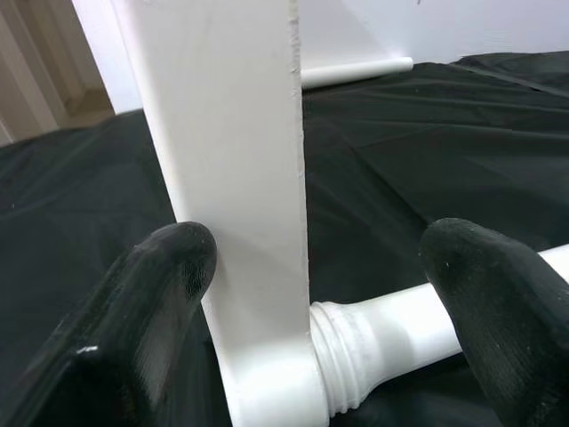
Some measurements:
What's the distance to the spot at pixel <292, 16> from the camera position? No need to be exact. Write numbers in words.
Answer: eighty millimetres
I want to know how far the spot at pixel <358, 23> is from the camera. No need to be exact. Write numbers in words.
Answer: five hundred seventy-one millimetres
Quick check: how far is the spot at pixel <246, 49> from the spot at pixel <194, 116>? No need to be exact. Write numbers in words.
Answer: twenty millimetres
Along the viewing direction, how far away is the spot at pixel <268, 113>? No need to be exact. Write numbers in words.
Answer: eighty-eight millimetres
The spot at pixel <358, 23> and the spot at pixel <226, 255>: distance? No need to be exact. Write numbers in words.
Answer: five hundred seventy-nine millimetres
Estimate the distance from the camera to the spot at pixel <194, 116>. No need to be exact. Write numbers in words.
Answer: eighty-six millimetres
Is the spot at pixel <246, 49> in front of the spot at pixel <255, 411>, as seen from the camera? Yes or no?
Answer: yes
